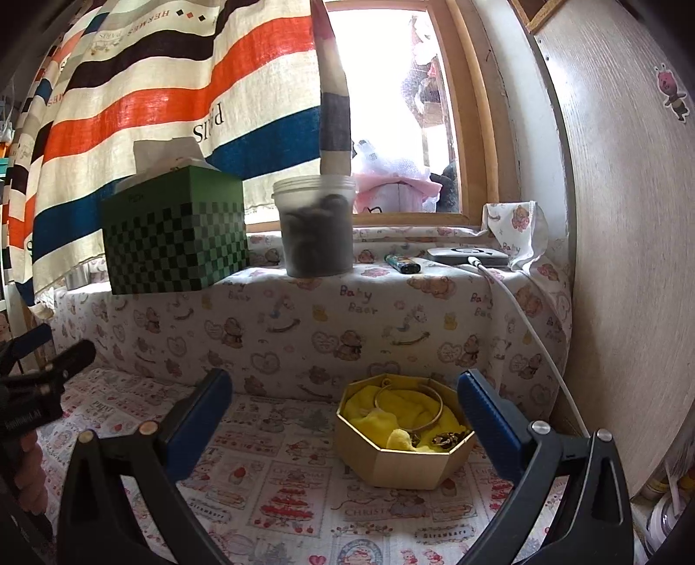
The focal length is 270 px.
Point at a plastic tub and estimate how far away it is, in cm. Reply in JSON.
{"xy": [315, 207], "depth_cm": 26.0}
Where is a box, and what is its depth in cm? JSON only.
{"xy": [174, 230], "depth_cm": 23.4}
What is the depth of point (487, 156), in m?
0.343
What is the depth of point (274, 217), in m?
0.401
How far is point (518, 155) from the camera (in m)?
0.303
